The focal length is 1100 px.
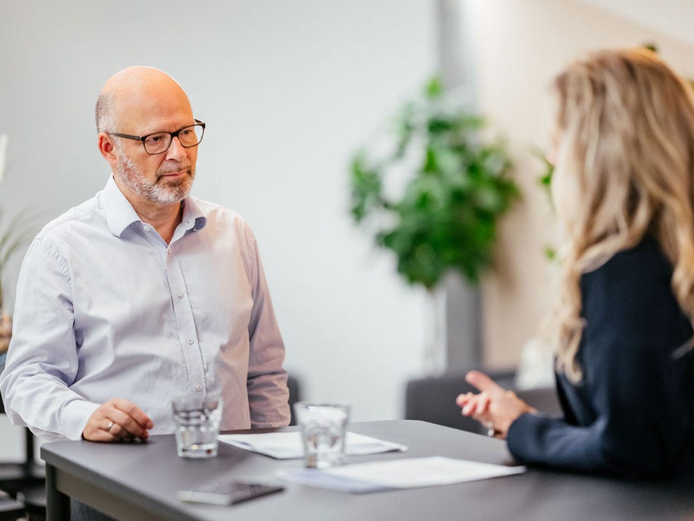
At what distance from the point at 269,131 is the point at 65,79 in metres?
1.15

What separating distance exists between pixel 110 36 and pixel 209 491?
4.70 metres

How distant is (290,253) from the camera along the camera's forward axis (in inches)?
244

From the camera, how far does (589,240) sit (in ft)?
5.28

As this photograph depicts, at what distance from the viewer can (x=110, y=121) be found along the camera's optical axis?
2460 millimetres

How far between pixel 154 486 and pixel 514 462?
1.85 feet

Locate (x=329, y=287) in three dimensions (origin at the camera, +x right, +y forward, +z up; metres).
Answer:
(-0.10, 6.29, -0.16)

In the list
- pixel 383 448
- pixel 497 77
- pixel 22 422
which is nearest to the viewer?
pixel 383 448

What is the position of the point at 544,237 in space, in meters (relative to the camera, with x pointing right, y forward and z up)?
(1.00, 5.59, 0.12)

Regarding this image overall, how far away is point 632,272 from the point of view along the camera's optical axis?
155 centimetres

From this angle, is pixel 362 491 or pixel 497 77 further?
pixel 497 77

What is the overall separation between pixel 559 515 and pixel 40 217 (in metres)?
4.72

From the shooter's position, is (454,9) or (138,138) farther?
(454,9)

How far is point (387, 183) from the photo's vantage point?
6.44 meters

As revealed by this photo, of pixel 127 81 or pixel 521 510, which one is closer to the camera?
pixel 521 510

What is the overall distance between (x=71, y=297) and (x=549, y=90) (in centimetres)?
115

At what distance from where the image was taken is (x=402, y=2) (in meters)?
6.36

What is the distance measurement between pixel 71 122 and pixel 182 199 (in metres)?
3.48

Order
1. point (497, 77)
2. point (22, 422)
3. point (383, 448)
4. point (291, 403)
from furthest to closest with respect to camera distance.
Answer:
point (497, 77)
point (291, 403)
point (22, 422)
point (383, 448)

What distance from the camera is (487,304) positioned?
6.07 meters

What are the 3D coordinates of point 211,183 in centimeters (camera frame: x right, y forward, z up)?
(-75, 603, 43)

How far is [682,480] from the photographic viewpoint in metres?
1.60

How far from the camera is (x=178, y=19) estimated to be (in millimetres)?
5927
